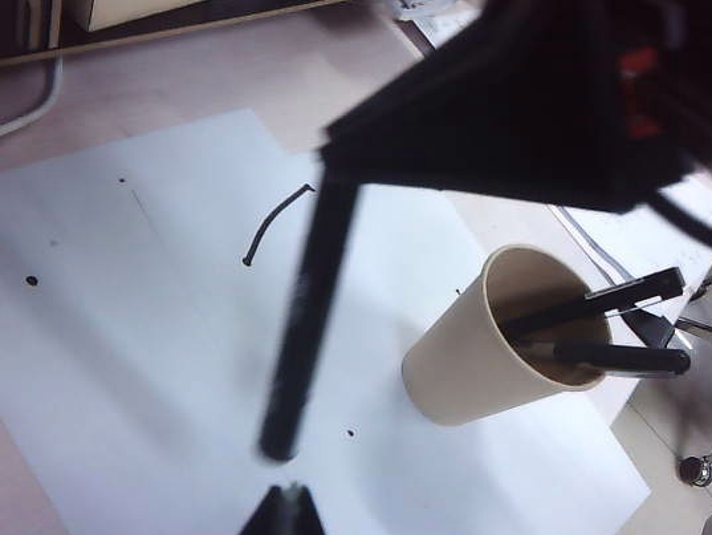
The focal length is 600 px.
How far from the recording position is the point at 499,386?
0.281 metres

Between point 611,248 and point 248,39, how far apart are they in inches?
12.91

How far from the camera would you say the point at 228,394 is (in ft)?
0.962

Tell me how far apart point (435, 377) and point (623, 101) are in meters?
0.205

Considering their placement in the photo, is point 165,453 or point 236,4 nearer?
point 165,453

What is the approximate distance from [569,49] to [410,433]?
0.768ft

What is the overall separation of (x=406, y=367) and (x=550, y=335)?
81 millimetres

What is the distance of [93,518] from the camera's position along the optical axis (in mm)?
243

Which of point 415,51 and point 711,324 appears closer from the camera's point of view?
point 415,51

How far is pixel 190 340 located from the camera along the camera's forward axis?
29.9 cm

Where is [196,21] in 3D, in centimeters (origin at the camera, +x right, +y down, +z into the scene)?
(-9.5, -14.6, 35.8)

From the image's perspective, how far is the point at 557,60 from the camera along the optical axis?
5.65 inches

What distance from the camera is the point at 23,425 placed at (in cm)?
24.8

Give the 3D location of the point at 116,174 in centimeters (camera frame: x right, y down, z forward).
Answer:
(-13.1, -5.1, 32.8)

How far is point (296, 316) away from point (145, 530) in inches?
4.66

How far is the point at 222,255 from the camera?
33.1cm

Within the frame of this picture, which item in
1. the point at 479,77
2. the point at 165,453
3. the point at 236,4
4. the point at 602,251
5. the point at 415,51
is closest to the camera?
the point at 479,77

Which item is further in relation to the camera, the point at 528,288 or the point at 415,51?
the point at 415,51

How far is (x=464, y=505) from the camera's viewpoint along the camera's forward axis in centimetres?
32.0

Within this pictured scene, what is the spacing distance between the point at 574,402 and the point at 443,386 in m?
0.129

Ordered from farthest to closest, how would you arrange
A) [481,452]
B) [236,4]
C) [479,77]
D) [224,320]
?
1. [236,4]
2. [481,452]
3. [224,320]
4. [479,77]

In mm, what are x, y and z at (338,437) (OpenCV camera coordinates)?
(-9, 87, 308)

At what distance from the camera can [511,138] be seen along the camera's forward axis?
0.156 metres
